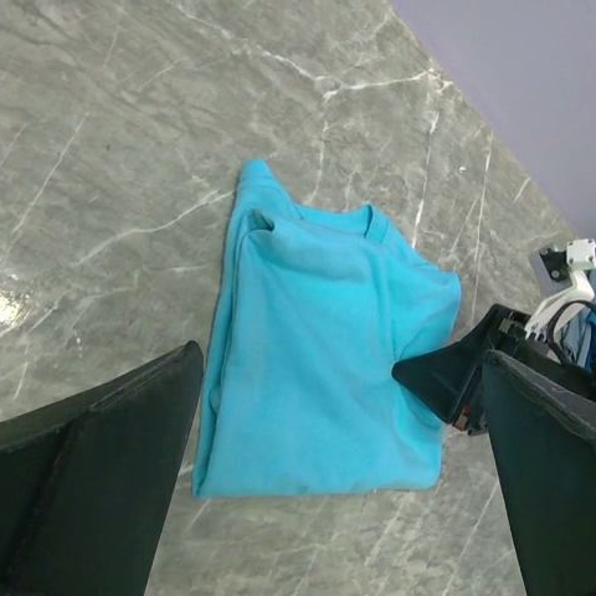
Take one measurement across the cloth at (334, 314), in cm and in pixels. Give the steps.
Real size ~ 22.6 cm
Edges: (313, 493), (347, 213)
Size in the image = sqrt((347 - 313)**2 + (493 - 213)**2) = 282 px
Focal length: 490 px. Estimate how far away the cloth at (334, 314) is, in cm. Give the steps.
Depth = focal length * real size / size in the image = 490 * 22.6 / 282 = 39.3 cm
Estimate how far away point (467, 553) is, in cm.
48.7
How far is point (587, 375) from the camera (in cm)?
34.0
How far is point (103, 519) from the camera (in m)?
0.094
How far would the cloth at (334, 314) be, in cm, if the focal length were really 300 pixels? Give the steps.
Depth = focal length * real size / size in the image = 300 * 22.6 / 282 = 24.0 cm
